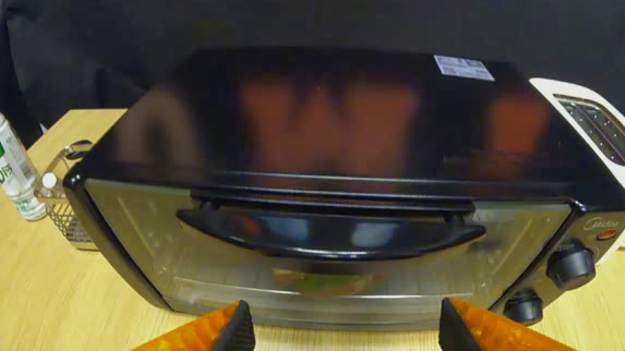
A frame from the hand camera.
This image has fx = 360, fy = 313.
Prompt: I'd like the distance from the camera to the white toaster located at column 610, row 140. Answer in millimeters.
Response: Approximately 244 mm.

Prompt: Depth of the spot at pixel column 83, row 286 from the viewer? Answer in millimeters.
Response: 285 mm or so.

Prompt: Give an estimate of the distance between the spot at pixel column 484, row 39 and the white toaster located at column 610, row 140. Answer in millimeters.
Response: 349 mm or so.

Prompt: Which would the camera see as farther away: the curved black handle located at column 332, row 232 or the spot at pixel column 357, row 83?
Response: Probably the spot at pixel column 357, row 83.

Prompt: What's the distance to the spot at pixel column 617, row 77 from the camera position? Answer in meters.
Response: It's roughly 0.496 m from the lens.

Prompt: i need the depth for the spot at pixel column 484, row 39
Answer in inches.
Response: It's roughly 20.1 in from the lens.

